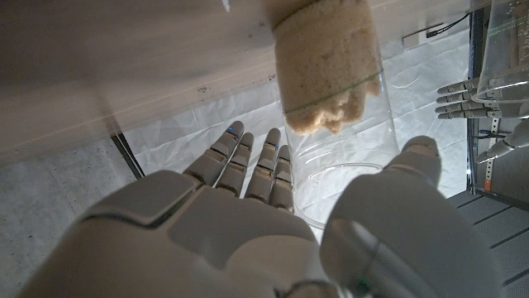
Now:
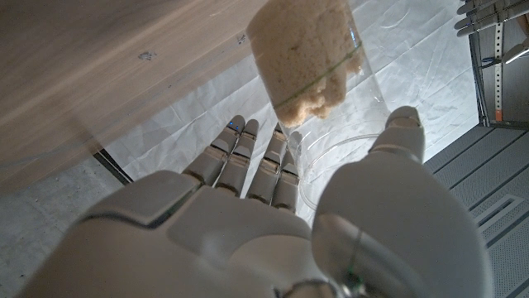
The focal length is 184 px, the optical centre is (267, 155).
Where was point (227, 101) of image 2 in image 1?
[244, 117]
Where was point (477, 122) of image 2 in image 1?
[464, 188]
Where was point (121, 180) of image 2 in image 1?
[130, 165]
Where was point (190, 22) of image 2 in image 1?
[243, 73]
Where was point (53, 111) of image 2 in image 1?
[121, 115]
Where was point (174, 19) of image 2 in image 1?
[235, 73]
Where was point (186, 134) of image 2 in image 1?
[199, 137]
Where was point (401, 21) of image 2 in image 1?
[410, 84]
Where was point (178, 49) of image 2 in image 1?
[225, 84]
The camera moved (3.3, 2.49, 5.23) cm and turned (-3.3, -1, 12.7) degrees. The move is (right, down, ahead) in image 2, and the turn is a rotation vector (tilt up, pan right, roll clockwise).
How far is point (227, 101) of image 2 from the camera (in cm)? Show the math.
Match in image 1: (244, 117)
Lens distortion: small
Corrected for the turn = (244, 117) rotated by (3.3, 1, -12.7) degrees = (238, 112)
Shift in x = 238 - 227 = 11 px
Pixels from centre = 238 - 267 = -29 px
Depth = (focal length · move right - pixels from centre · move ahead) / shift = (184 · 3.3 - (-29) · 5.23) / 11 = (607.2 - (-151.67)) / 11 = 758.87 / 11 = 69.0 cm
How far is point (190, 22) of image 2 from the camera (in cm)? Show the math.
Match in image 1: (243, 73)
Lens distortion: small, but non-square pixels can throw off triangulation
Estimated depth ≈ 21.1 cm
